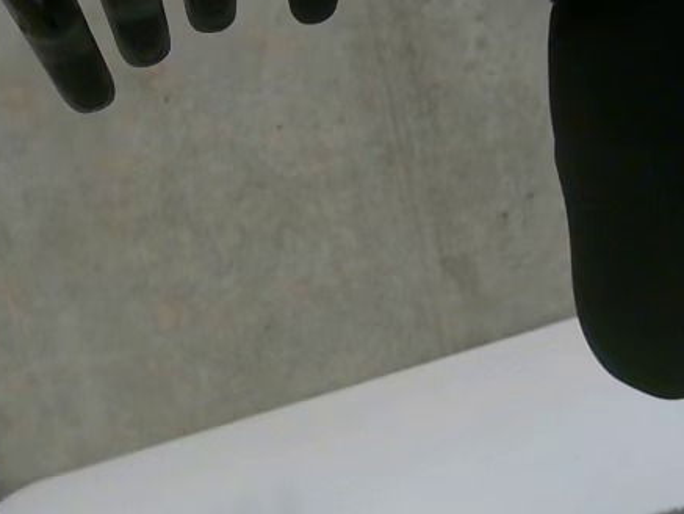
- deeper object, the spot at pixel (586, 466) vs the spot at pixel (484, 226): the spot at pixel (484, 226)
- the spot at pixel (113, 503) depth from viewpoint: 621 mm
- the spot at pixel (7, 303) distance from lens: 661 mm
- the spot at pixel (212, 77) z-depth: 649 mm
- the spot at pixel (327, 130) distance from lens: 683 mm
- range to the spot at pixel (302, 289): 714 mm
